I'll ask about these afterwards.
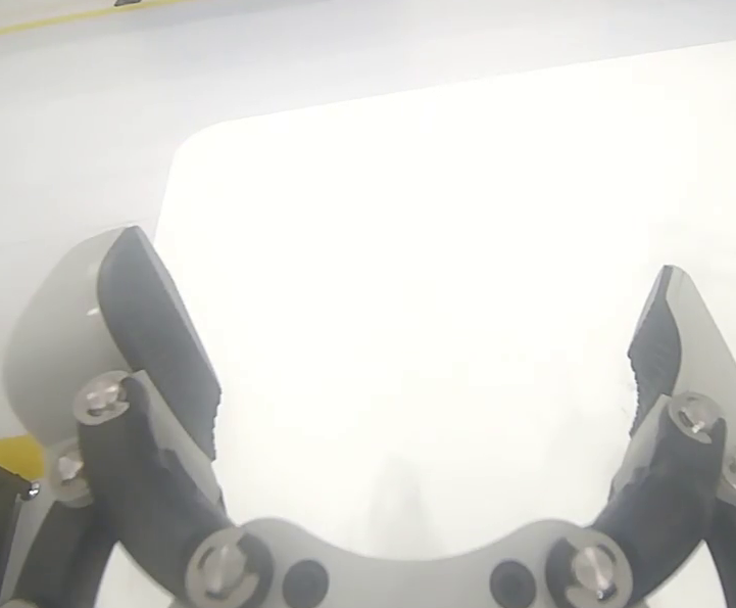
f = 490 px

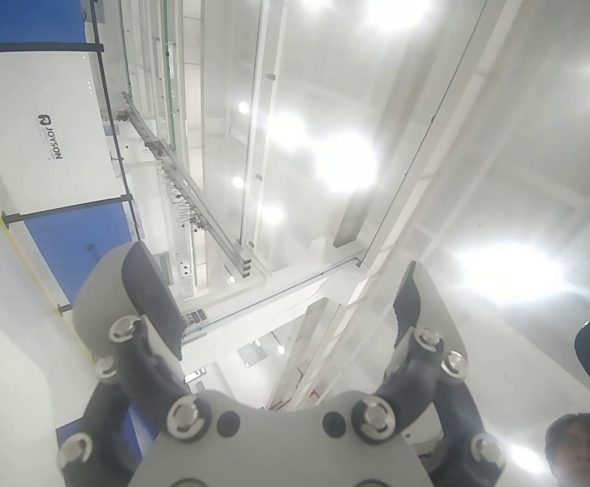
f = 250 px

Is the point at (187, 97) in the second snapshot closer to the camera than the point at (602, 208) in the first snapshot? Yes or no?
no

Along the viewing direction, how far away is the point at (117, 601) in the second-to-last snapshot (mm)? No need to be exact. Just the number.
255

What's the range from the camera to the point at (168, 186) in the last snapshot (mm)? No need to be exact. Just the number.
8209

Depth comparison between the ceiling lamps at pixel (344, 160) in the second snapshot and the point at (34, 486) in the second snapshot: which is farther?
ceiling lamps at pixel (344, 160) in the second snapshot

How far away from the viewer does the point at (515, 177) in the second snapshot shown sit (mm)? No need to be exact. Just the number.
5349

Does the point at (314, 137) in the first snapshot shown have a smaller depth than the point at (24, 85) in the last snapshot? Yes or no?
yes

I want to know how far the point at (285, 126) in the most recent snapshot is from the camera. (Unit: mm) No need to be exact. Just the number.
6017

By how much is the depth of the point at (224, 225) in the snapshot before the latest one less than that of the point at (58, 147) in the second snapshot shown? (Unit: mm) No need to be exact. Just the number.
1775

